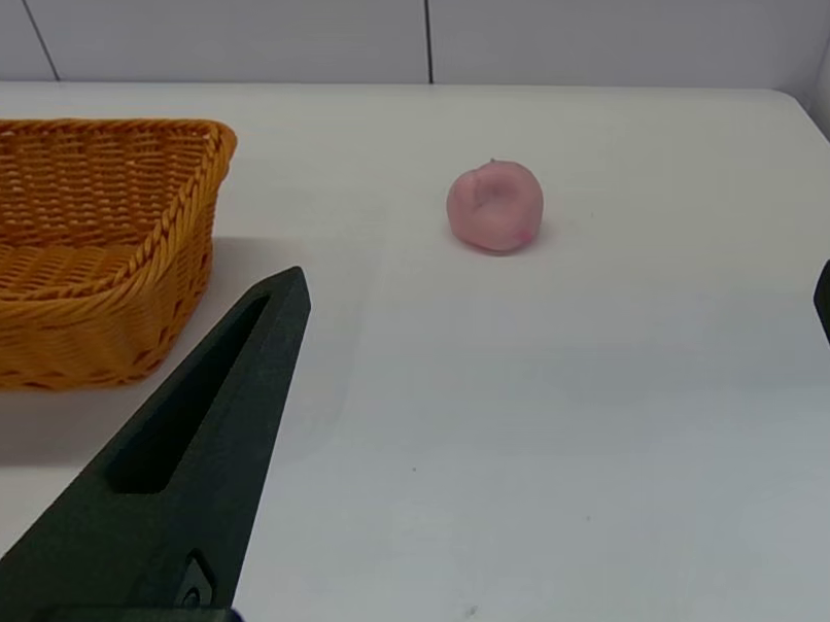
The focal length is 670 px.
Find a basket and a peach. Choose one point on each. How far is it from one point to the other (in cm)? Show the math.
Basket: pixel (14, 247), depth ≈ 45.6 cm
Peach: pixel (495, 206), depth ≈ 45.0 cm
Difference in the image plane ≈ 33.4 cm
Depth difference = 45.6 − 45.0 = 0.6 cm
Straight-line distance = √(difference in the image plane² + depth difference²) = √(33.4² + 0.6²) = 33.4 cm
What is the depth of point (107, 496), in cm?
7.4
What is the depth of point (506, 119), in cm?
63.1
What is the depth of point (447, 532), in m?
0.294
